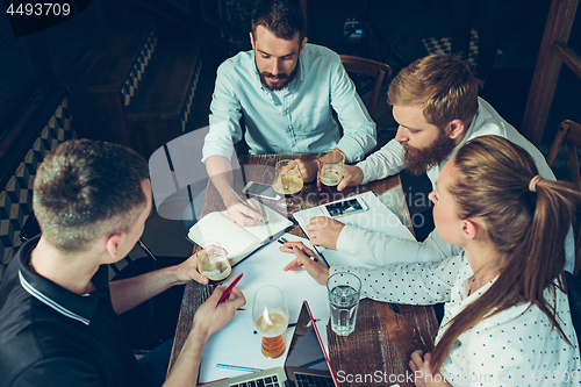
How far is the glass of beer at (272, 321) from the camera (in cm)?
99.6
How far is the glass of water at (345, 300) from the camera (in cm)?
104.3
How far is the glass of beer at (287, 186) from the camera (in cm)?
154.4
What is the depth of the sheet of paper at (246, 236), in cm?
136.0
